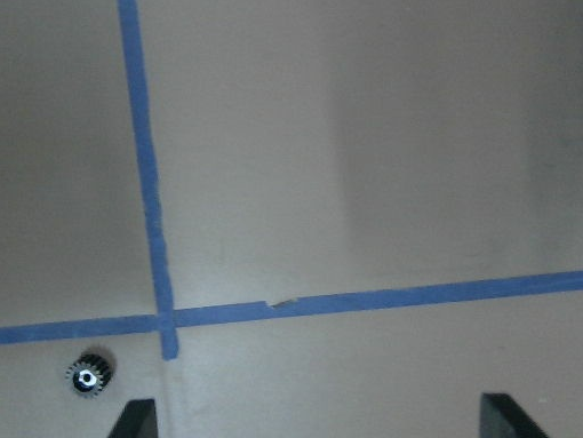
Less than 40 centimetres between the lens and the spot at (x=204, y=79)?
Yes.
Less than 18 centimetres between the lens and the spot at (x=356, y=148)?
No.
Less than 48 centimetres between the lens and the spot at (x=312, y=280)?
Yes.
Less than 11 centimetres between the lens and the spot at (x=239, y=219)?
No.
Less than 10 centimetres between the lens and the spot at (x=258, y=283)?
No.
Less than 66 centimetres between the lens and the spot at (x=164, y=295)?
Yes.
